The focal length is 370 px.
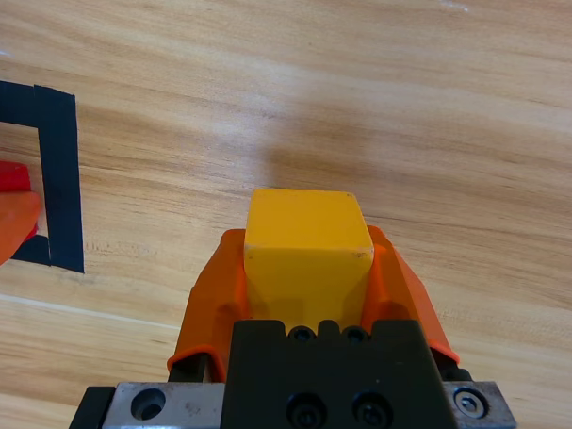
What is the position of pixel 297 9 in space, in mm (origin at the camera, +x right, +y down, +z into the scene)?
(5, -86, 156)

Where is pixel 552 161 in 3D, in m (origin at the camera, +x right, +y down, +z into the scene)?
(0.127, -0.025, 0.174)

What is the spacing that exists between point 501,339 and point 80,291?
10.10 inches

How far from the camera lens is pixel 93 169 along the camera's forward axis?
19.0 cm

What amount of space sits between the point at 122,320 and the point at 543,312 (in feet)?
0.826

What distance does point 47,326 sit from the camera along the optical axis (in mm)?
236

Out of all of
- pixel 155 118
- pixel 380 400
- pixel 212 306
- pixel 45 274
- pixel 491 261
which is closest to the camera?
pixel 380 400

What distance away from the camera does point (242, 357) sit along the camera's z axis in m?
0.074

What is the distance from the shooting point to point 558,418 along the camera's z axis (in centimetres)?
24.2

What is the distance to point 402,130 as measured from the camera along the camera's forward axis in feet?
0.568

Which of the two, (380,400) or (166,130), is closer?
(380,400)

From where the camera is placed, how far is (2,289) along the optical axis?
226mm

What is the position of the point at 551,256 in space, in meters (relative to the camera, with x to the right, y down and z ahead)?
(0.142, 0.023, 0.195)

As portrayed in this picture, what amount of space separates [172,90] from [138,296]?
12.4 cm

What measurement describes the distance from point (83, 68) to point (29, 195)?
0.235 ft

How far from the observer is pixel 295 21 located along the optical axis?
0.157 metres

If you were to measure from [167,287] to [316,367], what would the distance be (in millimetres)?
165

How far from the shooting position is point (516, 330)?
21.5cm

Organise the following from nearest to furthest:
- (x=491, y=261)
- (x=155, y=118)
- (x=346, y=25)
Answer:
1. (x=346, y=25)
2. (x=155, y=118)
3. (x=491, y=261)

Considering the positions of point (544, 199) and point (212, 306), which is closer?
point (212, 306)

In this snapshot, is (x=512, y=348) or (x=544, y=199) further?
(x=512, y=348)

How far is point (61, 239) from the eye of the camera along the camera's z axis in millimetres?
208

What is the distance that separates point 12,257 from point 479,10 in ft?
0.895
